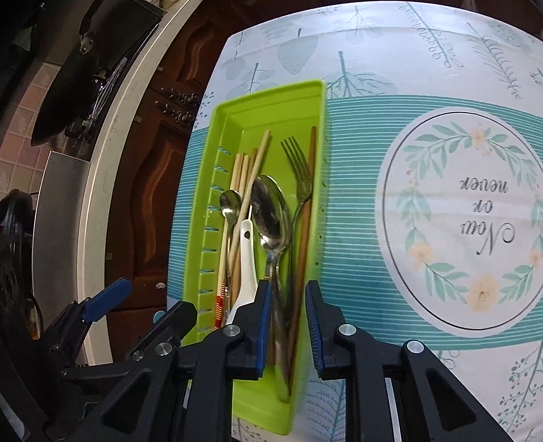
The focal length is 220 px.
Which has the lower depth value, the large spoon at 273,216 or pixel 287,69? large spoon at 273,216
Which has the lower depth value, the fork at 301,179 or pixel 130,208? fork at 301,179
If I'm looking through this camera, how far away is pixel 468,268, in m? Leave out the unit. 0.121
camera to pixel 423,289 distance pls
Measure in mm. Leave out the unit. 137
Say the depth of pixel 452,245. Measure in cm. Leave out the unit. 13.2
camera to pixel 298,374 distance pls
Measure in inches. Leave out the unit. 5.1
